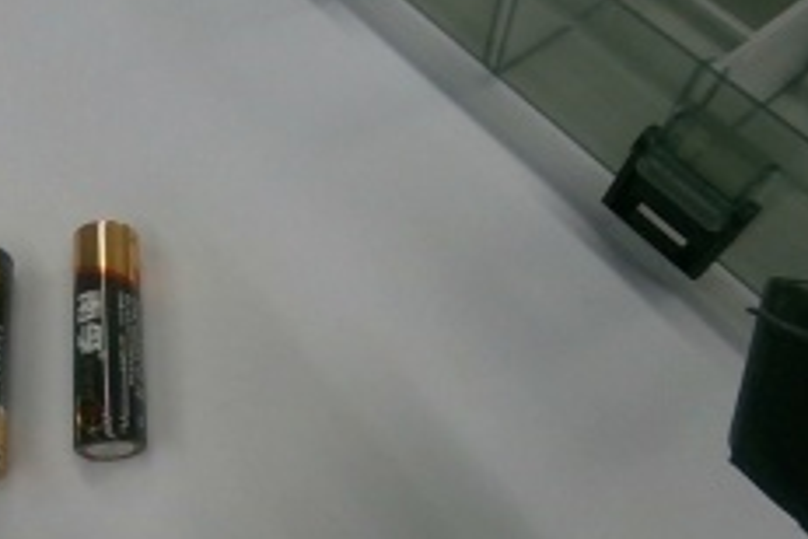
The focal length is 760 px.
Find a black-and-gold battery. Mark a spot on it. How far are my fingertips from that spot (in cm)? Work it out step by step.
Where the fingertips would meet: pixel (359, 366), depth: about 11.2 cm
Black-and-gold battery: pixel (106, 246), depth: about 15.9 cm
Forward = object depth - fingertip depth = 15.9 - 11.2 = 4.7 cm
Right of the fingertips: about -4.9 cm
Down from the fingertips: about -2.2 cm
Straight-line distance = sqrt(forward^2 + right^2 + down^2) = sqrt(4.7^2 + (-4.9)^2 + (-2.2)^2) = 7.1 cm
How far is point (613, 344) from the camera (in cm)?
16.0
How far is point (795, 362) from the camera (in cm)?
7.7
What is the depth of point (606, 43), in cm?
15.3
